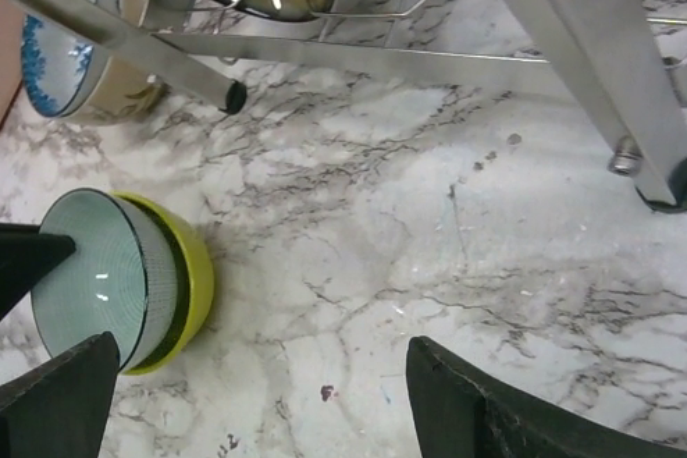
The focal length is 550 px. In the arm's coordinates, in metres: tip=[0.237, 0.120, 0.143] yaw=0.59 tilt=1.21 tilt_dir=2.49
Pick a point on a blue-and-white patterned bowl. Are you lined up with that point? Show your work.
Blue-and-white patterned bowl: pixel (63, 67)
Going straight down, the gripper lands at: (464, 365)
Error right in the picture ~ -0.266 m
Error up in the picture ~ 0.237 m
Picture right, in the arm's axes = (cos(yaw), sin(yaw)) = (cos(0.59), sin(0.59)) = (0.831, 0.556)
Picture up, in the arm's axes = (-sin(yaw), cos(yaw)) = (-0.556, 0.831)
Move = error right * picture right + error up * picture up = -0.266 * (0.831, 0.556) + 0.237 * (-0.556, 0.831) = (-0.353, 0.049) m
Target = tip + move = (0.237, 0.120) + (-0.353, 0.049) = (-0.116, 0.169) m
Distance to move = sqrt((-0.353)**2 + 0.049**2) = 0.356 m
Lined up (within 0.02 m)? 0.356 >= 0.02, so no
